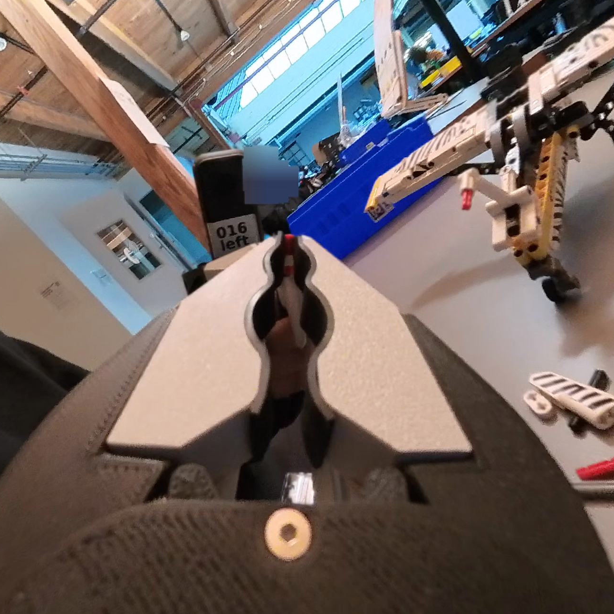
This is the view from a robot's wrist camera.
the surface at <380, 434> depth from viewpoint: 7.0cm
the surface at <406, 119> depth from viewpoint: 211.1cm
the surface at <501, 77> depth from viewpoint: 72.6cm
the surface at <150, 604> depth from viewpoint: 4.7cm
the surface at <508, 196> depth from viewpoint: 21.7cm
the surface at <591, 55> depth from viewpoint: 23.5cm
